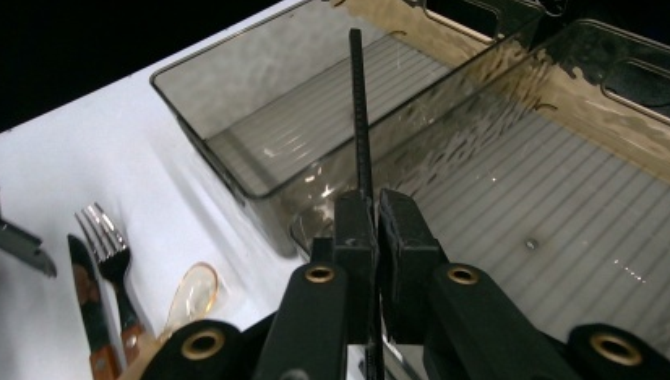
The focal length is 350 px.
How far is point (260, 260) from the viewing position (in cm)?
24.3

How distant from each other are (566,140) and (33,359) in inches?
16.03

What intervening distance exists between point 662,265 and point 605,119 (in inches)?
4.52

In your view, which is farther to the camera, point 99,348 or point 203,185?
point 203,185

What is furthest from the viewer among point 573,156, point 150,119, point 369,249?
point 150,119

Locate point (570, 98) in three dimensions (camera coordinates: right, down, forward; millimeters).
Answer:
(190, -74, 283)

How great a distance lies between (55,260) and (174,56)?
0.257 meters

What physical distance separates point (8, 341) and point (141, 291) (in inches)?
3.44

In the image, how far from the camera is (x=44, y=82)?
394 mm

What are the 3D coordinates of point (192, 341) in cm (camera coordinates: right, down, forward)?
(-2.3, 2.5, 5.7)

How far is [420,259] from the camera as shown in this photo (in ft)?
0.239

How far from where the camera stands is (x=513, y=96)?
25.6cm

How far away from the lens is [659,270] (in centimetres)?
21.3

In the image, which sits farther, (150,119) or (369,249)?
(150,119)

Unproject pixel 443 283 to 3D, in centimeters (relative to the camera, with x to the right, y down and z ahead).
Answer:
(2.1, 1.8, 6.7)

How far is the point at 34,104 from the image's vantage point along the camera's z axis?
38.8 centimetres

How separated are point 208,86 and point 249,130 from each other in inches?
2.00

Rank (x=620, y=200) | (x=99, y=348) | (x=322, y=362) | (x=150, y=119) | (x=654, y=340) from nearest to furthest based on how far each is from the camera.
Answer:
1. (x=322, y=362)
2. (x=654, y=340)
3. (x=99, y=348)
4. (x=620, y=200)
5. (x=150, y=119)

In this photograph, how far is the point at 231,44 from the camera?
282mm

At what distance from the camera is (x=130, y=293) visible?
0.786ft

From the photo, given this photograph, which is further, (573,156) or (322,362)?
(573,156)

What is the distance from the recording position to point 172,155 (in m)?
0.314
